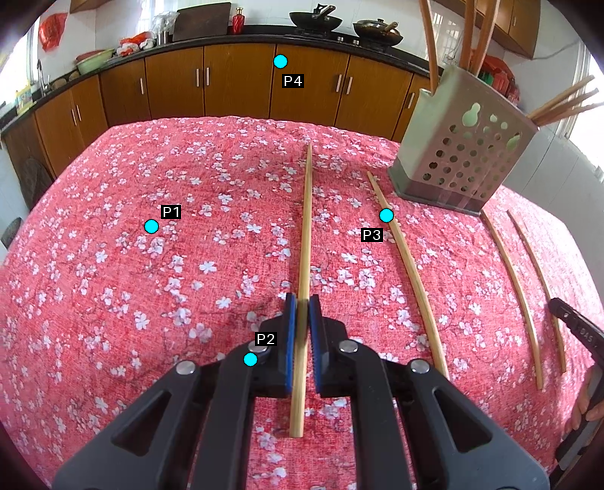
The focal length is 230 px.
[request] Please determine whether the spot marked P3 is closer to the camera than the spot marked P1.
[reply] no
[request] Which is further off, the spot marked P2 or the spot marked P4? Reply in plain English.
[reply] That's the spot marked P4.
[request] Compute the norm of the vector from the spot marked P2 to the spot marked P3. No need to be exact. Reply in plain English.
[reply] Best guess: 155 mm.
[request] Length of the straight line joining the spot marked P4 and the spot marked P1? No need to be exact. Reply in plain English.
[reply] Close to 1146 mm.
